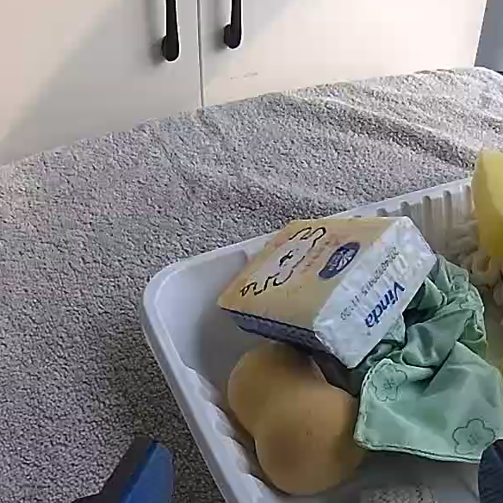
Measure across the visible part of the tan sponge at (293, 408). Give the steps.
Real size ≈ 5.6 cm
Endpoints: (259, 345), (336, 488)
Size in pixels = √((336 - 259)² + (488 - 345)²) = 162 px
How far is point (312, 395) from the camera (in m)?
0.169
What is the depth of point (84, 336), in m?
0.227
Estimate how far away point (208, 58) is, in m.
0.449
